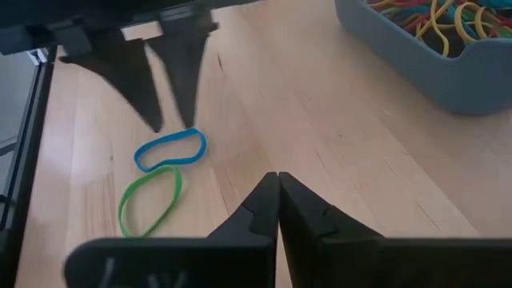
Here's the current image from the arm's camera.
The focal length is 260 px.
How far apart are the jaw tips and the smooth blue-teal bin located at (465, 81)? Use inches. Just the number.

5.6

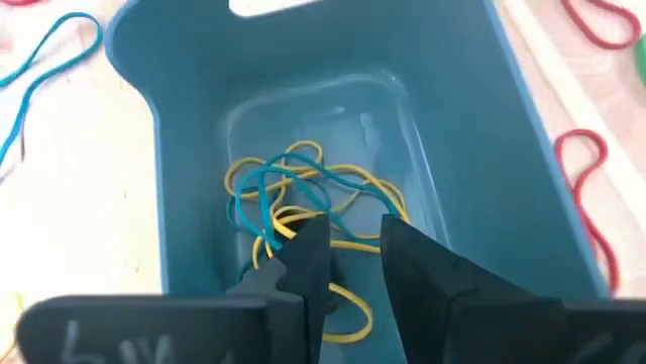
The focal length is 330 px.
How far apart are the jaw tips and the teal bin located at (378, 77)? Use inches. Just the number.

4.5

